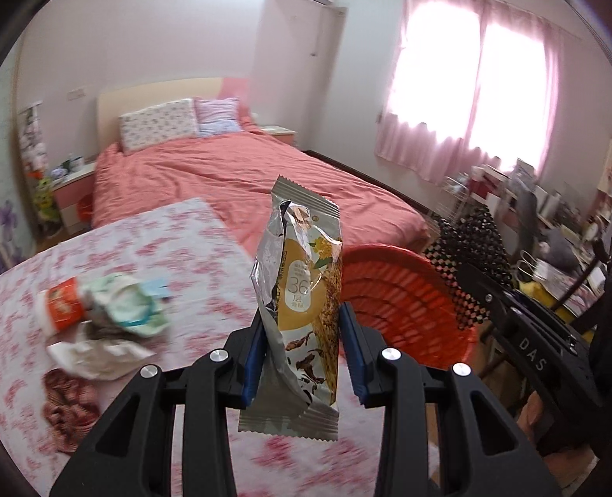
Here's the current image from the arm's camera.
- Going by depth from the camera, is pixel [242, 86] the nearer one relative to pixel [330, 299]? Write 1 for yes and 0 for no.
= 0
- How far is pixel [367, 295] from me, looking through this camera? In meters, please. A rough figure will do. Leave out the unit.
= 0.47
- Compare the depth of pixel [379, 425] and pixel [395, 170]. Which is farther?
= pixel [395, 170]
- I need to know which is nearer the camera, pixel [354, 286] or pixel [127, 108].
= pixel [354, 286]
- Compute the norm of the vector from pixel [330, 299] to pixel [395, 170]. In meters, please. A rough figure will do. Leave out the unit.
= 2.65
